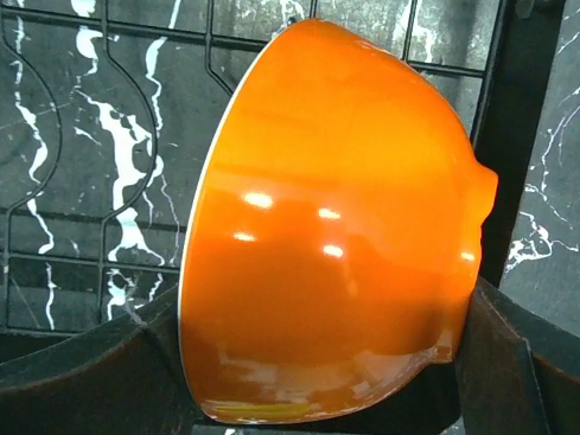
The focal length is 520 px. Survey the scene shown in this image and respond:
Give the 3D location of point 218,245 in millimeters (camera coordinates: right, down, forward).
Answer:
(-13, 5, 100)

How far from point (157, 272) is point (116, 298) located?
0.023m

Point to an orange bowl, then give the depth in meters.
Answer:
[333,213], 0.101 meters

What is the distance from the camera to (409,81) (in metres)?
0.119

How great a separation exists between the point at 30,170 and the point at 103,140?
3.4 cm

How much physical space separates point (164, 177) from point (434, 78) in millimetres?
122

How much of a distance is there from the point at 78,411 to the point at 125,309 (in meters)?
0.179

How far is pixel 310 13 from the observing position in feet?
0.668

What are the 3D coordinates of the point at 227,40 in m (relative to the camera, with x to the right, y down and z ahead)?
(-0.024, -0.070, 0.210)

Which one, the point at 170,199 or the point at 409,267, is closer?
the point at 409,267

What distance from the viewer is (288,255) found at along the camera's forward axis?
10.0 centimetres

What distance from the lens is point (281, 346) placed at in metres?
0.104

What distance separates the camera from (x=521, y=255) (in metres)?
0.230

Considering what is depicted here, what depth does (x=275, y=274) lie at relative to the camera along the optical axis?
0.101 m

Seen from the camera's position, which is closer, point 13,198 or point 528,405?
point 528,405

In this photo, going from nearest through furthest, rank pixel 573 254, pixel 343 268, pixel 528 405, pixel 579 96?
1. pixel 528 405
2. pixel 343 268
3. pixel 579 96
4. pixel 573 254

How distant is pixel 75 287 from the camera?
0.804 feet

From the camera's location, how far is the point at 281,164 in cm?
10.1
